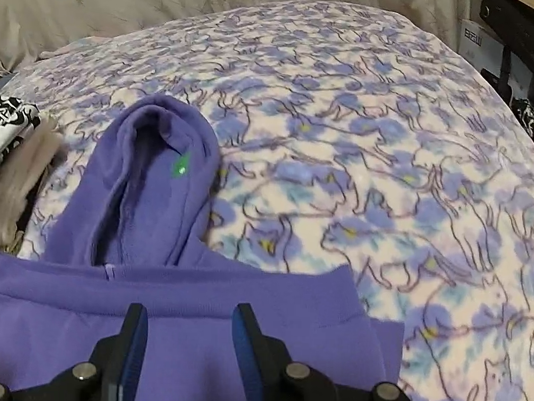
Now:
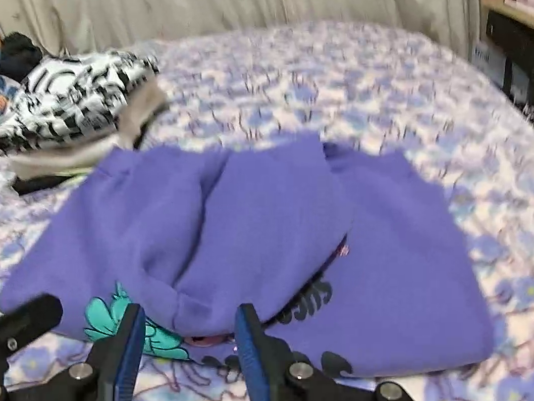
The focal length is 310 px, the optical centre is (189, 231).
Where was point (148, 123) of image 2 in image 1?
[38, 187]
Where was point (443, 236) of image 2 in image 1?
out of view
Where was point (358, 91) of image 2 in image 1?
[307, 119]
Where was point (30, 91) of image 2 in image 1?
out of view
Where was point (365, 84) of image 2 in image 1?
[318, 105]
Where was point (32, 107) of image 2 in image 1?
out of view
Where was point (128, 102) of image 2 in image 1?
[1, 179]
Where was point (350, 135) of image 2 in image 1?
[281, 212]
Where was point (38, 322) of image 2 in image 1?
moved
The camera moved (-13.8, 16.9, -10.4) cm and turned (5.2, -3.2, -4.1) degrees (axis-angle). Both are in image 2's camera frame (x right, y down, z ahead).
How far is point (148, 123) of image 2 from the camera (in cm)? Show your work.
Same point in image 1: (38, 187)
Lens distortion: too large to triangulate
Depth ≈ 60.3 cm
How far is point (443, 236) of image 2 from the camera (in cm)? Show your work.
Same point in image 1: out of view, so can't triangulate
Depth ≈ 24.9 cm
